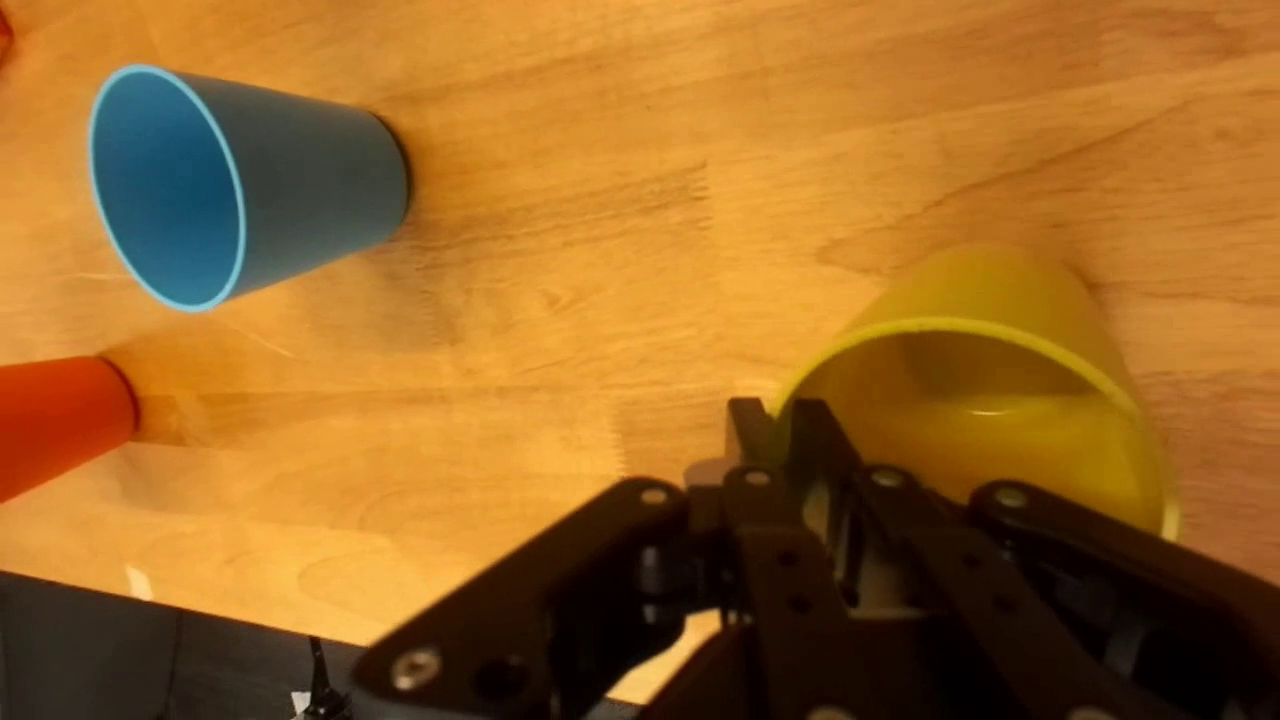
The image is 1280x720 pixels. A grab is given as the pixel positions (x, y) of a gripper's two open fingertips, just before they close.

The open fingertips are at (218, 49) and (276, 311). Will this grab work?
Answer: Yes

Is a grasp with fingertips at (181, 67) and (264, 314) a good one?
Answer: Yes

